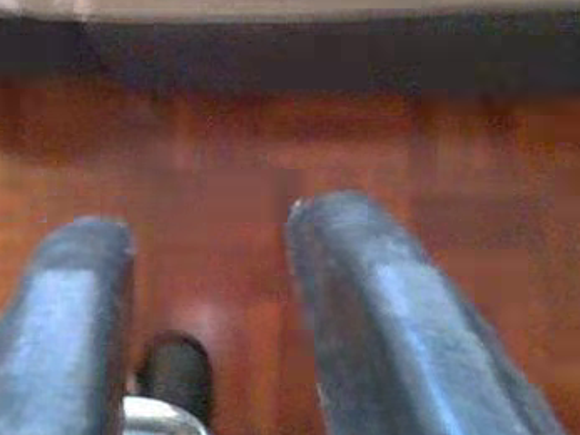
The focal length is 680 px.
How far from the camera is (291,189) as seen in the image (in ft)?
2.23

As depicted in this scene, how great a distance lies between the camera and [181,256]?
0.67 m

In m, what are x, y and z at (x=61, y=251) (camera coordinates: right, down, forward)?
(-0.028, 0.004, 0.078)

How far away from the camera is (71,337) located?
0.06m

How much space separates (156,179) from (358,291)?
615mm

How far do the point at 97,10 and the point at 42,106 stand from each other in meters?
0.27

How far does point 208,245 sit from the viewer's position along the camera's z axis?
0.67 m

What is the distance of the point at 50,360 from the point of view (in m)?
0.06

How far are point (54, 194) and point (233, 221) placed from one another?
18.7cm

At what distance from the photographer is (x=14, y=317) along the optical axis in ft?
0.21

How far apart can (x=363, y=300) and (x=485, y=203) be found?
0.66 m

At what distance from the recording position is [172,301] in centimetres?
67.2

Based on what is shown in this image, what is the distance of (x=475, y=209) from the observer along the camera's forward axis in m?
0.70

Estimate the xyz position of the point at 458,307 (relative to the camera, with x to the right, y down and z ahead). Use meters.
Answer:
(0.017, 0.009, 0.072)

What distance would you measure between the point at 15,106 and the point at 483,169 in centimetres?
48.5

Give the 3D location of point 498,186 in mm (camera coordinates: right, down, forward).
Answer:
(208, -32, 706)

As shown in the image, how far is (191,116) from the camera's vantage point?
2.202 ft
